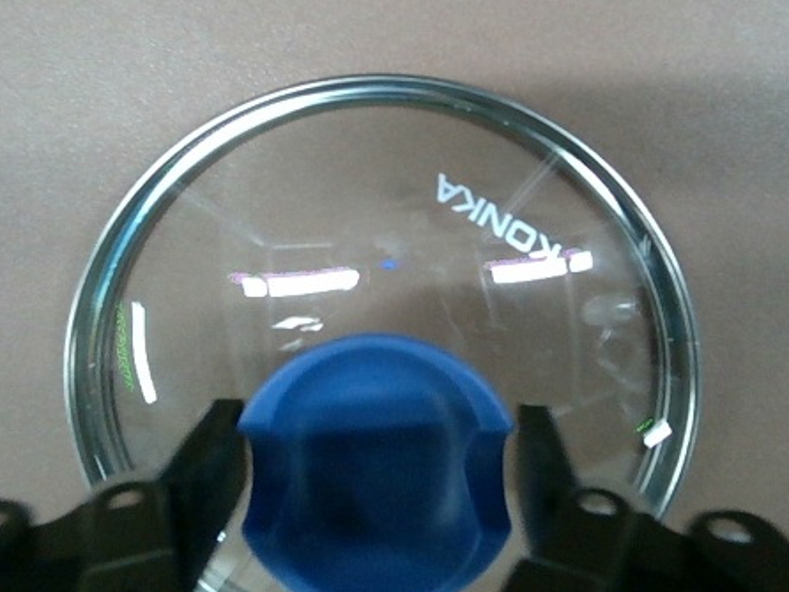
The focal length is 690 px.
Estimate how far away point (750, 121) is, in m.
0.19
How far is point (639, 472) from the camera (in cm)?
19.7
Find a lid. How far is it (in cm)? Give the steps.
Position in the image: (414, 207)
Opposite edges: (87, 268), (688, 304)
Size in the image = sqrt((688 - 87)^2 + (304 - 268)^2) = 602 px
Physical size ≈ 16.5 cm
Distance from the camera = focal length * physical size / size in the image = 690 * 16.5 / 602 = 18.9 cm
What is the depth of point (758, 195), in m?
0.19
